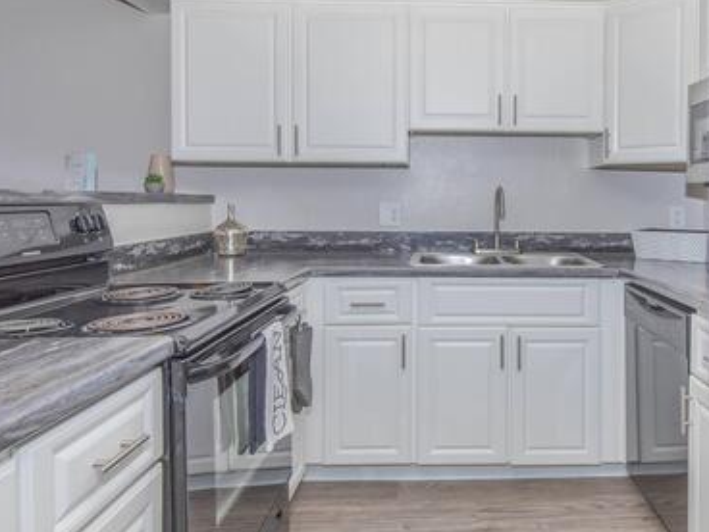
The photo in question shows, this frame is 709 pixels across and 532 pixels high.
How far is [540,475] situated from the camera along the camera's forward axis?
264 cm

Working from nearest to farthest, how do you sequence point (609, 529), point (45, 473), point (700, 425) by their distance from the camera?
point (45, 473) < point (700, 425) < point (609, 529)

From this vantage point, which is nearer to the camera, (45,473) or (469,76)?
(45,473)

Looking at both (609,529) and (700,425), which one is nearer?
(700,425)

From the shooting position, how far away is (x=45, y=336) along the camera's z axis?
132cm

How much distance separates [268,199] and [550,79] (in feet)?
4.90

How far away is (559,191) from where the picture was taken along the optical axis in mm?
3194

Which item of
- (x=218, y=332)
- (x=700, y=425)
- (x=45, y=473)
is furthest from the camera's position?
(x=700, y=425)

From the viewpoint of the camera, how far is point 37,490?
92cm

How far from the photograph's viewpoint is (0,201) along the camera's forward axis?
1.70 m

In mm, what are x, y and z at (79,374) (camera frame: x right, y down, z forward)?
(-384, 153, 1011)

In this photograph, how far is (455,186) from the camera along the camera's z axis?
128 inches

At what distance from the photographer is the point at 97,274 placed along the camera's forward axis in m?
2.05

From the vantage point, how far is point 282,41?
116 inches

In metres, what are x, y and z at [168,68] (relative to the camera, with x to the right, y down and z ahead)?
(-0.90, -0.99, 3.38)

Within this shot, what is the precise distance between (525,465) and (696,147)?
4.72 ft

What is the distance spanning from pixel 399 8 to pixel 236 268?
1.35 meters

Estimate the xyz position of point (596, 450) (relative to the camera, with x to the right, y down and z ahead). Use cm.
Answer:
(98, 74, 256)

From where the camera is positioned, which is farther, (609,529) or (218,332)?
(609,529)

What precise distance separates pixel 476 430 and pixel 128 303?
4.88ft

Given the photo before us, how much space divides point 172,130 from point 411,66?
109 centimetres

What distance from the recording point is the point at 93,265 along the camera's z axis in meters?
2.04

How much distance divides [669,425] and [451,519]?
85cm
